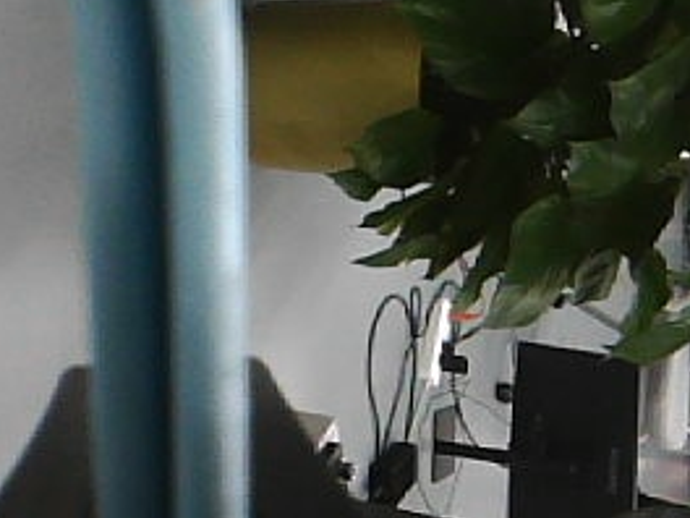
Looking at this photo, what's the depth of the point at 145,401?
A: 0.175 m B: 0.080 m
B: 0.080 m
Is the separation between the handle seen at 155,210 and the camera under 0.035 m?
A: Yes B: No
B: No
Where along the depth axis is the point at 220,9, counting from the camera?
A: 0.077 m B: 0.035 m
A: 0.077 m
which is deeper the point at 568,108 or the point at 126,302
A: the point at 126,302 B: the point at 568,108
B: the point at 568,108
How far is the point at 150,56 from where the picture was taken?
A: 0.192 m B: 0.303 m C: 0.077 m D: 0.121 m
C: 0.077 m
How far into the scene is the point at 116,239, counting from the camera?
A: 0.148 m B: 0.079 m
B: 0.079 m
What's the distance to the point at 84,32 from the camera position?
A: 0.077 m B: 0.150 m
A: 0.077 m
